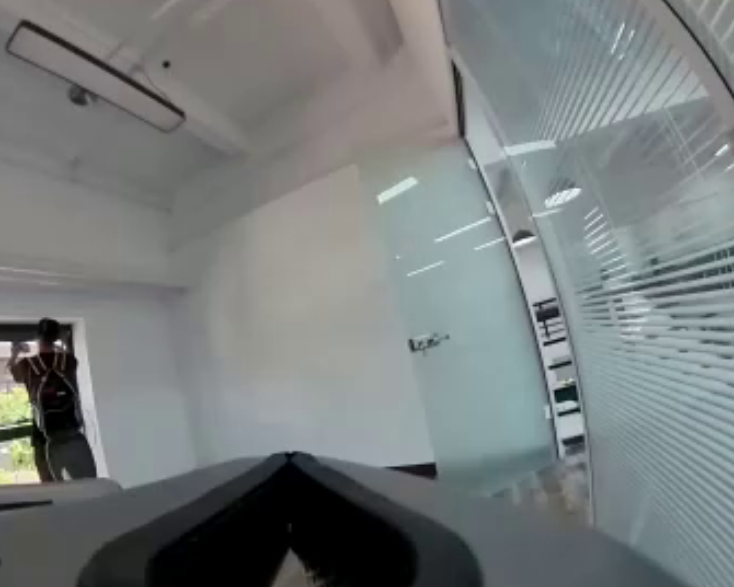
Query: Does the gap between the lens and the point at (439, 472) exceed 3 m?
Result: No.
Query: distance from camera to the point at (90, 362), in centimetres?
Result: ~215.2 cm.
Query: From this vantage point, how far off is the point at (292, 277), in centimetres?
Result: ~274.4 cm.
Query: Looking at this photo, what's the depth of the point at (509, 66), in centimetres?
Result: ~97.2 cm.
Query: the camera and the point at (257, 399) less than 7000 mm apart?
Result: Yes.
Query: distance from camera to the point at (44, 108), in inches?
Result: ~61.1 in.
